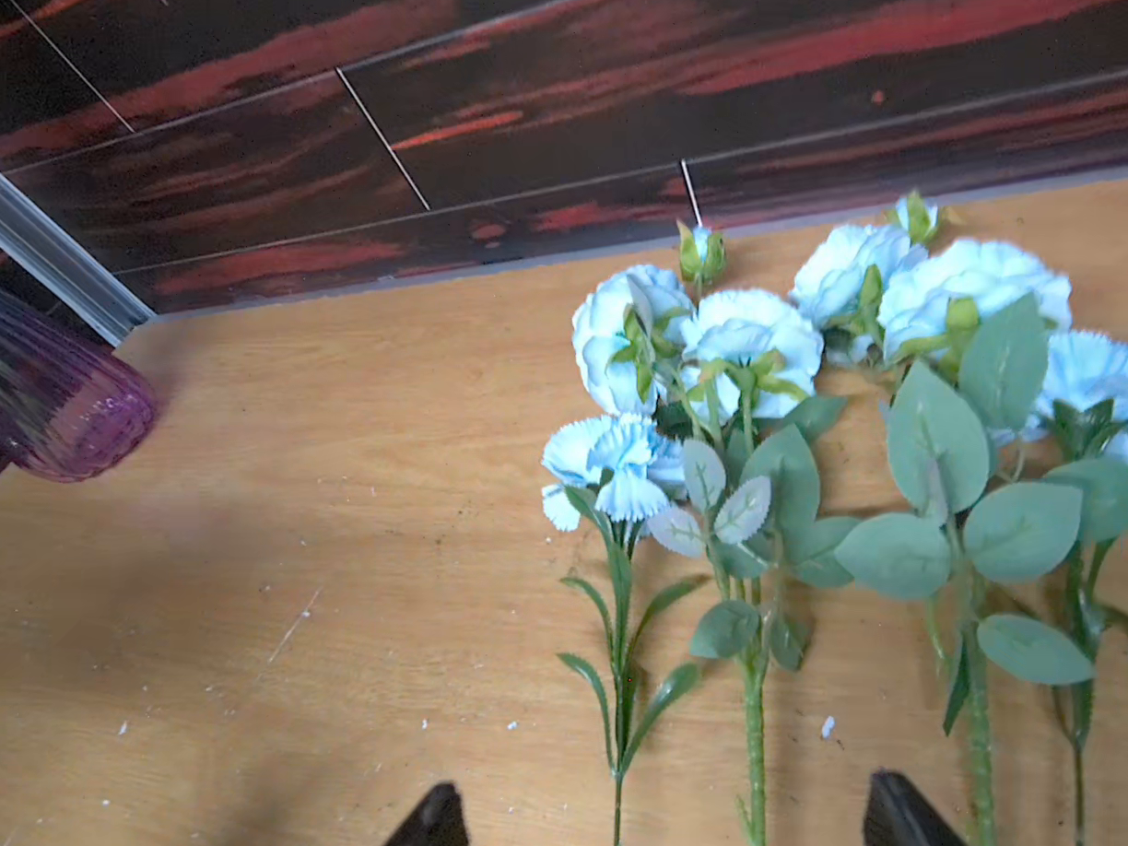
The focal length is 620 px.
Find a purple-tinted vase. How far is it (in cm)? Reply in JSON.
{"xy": [29, 384], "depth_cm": 46.9}
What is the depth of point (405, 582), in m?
0.35
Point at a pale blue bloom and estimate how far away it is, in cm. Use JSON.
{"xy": [619, 446], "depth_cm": 28.8}
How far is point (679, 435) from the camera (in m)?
0.32
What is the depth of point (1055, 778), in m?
0.21
